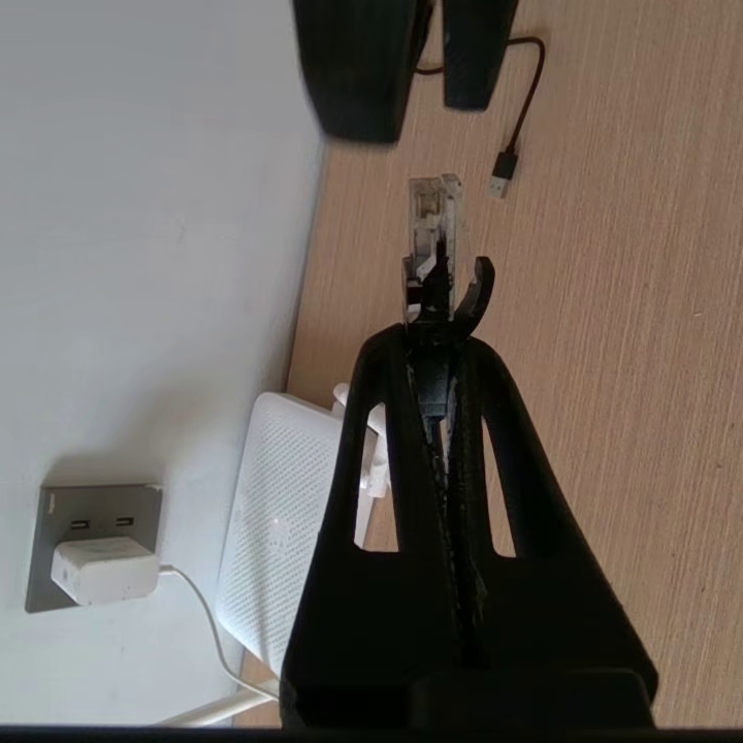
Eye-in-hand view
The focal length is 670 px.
**Check whether the width of the white adapter located at (105, 569) is under 110 mm.**
Yes.

**Whats the length of the white adapter located at (105, 569)
Measure in millimeters. Number only.**
70

**Compute the depth of the white adapter located at (105, 569) in camera coordinates. Measure in millimeters. Number only.**
443

**What's the as-the-crow-flies distance from the white router located at (275, 517) to the grey wall socket located at (65, 506), in millimeters? Number only.**
147

